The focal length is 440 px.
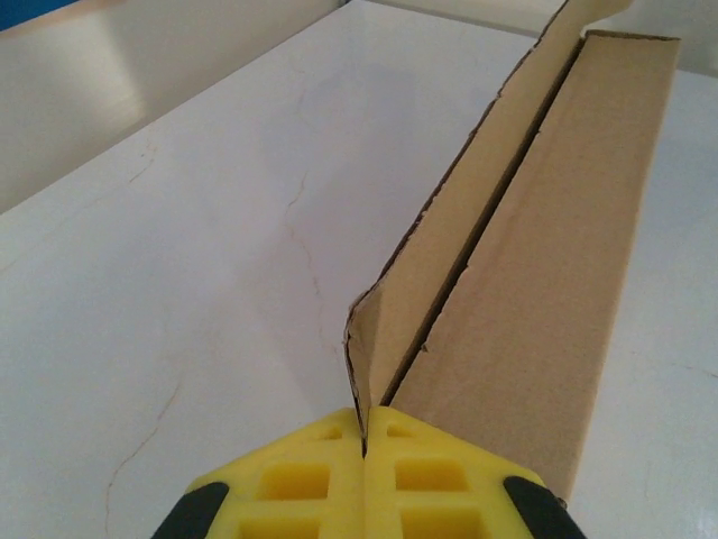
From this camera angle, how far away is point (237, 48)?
59.7 centimetres

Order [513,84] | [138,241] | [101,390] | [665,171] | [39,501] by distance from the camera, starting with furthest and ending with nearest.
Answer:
[665,171], [138,241], [101,390], [39,501], [513,84]

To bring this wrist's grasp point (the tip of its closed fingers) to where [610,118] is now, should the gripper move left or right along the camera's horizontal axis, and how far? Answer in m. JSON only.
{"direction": "right", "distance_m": 0.122}

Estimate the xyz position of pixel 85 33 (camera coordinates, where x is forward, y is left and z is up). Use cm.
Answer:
(43.1, 27.1, 23.3)

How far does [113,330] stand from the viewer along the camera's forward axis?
32.9cm

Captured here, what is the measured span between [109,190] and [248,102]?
0.192 m

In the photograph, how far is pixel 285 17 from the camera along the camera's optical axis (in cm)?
65.3

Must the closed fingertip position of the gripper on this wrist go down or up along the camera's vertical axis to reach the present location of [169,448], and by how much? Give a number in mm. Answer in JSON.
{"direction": "down", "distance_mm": 77}

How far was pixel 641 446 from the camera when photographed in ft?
0.861

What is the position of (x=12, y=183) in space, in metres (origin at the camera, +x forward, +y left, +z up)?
(0.427, 0.339, 0.083)

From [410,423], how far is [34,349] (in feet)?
1.135

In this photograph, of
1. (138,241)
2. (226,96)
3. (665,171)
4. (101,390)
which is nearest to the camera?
(101,390)

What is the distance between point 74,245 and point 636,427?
45.6 cm

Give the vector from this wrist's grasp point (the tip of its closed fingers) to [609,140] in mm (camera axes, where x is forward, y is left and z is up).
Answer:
(112, -116, 95)

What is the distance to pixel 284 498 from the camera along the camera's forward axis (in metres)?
0.071

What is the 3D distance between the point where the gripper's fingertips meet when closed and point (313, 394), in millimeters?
207

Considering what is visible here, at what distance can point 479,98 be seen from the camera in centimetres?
51.8

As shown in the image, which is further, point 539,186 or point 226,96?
point 226,96

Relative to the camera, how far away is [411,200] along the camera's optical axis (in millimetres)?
409

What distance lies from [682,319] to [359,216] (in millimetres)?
262

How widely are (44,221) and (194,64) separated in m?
0.270

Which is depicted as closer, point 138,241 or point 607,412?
point 607,412

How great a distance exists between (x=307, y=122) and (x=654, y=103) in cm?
35.5

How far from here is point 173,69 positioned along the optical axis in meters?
0.527

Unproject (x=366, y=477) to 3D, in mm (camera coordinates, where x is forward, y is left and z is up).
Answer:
(65, -1, -31)

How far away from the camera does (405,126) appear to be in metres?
0.485

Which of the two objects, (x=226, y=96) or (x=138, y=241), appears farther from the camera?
(x=226, y=96)
